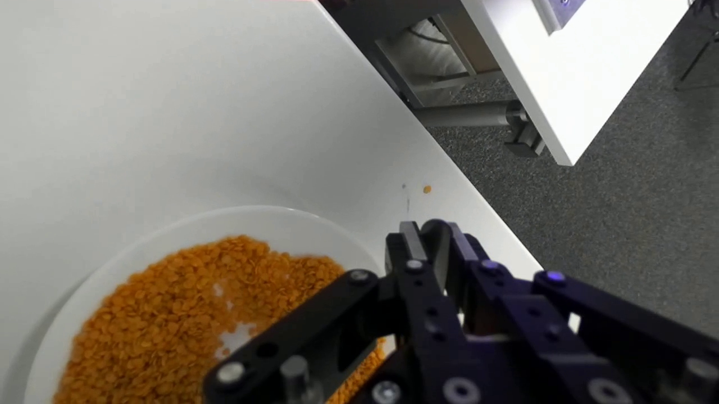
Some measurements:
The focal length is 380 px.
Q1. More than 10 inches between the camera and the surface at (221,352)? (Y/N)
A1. N

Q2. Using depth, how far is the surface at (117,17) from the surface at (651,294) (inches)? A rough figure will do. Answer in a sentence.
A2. I'd say 111 inches.

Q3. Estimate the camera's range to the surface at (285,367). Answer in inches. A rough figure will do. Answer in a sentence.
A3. It's about 3 inches away.

